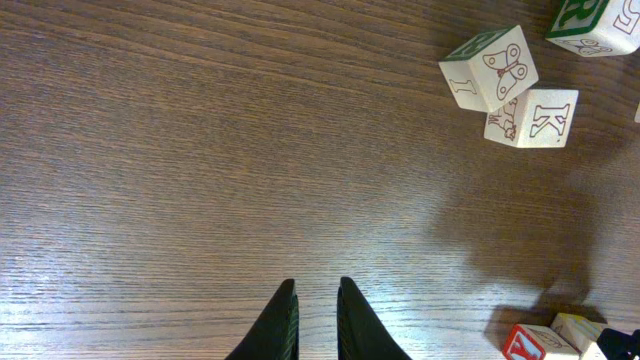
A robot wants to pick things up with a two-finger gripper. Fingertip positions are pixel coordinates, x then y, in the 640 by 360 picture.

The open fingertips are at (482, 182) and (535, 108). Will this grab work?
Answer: No

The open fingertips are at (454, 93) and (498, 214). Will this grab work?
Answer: No

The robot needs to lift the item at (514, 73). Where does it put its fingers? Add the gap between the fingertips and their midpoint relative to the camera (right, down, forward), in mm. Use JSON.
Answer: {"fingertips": [[448, 114], [550, 70]], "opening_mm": 66, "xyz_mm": [102, -51, 184]}

